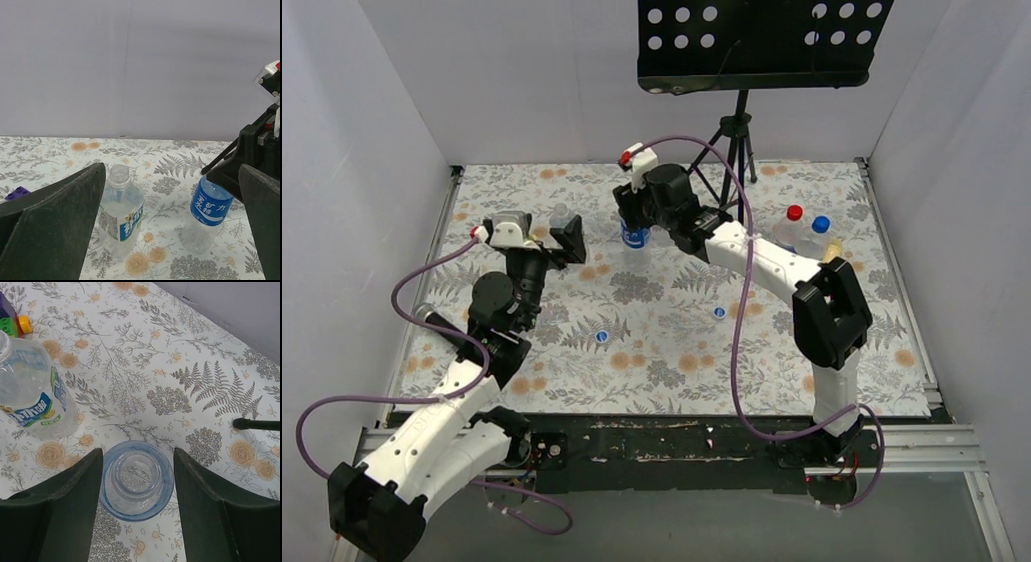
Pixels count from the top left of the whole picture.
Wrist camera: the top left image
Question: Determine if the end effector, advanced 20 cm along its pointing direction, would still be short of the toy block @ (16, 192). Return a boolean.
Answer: False

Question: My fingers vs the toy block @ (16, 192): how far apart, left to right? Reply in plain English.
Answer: 28.0 cm to the left, more or less.

